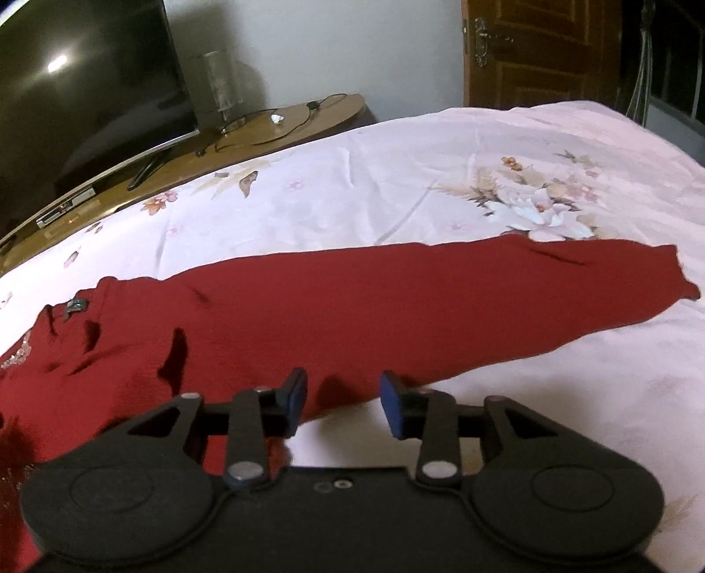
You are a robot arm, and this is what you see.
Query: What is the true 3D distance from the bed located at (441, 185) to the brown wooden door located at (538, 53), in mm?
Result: 1134 mm
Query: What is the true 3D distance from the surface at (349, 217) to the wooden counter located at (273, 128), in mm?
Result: 657 mm
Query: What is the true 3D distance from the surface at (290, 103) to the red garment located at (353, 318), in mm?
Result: 1042 mm
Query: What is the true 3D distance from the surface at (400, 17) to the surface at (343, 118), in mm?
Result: 538 mm
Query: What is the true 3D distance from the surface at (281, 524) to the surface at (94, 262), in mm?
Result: 452 mm
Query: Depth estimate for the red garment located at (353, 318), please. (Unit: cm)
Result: 22.6 cm
